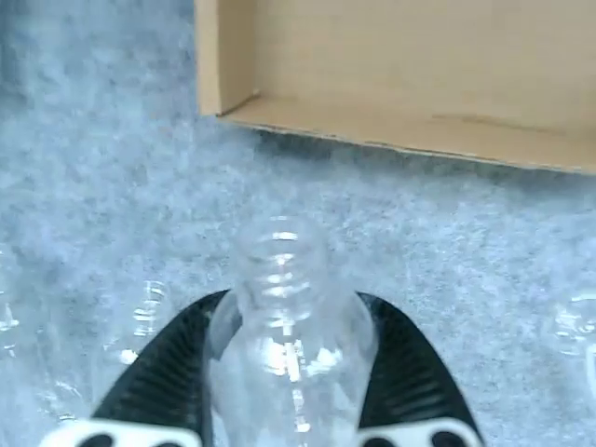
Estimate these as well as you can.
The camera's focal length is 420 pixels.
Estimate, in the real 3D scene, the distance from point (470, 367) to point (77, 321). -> About 19.0 centimeters.
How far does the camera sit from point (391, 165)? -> About 16.3 centimeters.
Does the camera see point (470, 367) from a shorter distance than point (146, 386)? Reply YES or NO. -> NO.
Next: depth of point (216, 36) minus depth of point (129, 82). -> About -4.7 centimeters.
